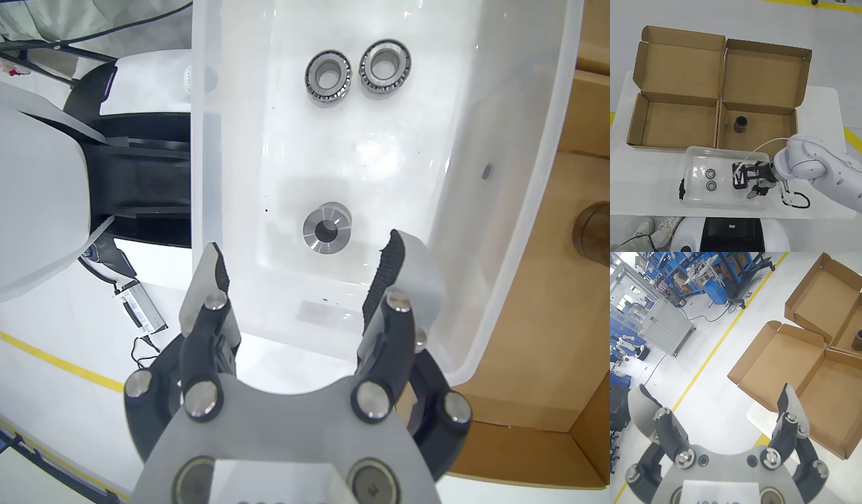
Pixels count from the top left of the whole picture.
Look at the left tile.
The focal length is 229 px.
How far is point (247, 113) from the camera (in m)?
0.22
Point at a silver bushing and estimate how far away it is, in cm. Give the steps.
Pixel: (327, 233)
Edges: (303, 228), (350, 228)
Size in the image = 350 - 303 = 47 px
Physical size ≈ 3.7 cm
Distance = focal length × physical size / size in the image = 229 × 3.7 / 47 = 18.0 cm
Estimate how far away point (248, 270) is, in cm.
26.0
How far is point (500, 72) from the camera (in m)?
0.14
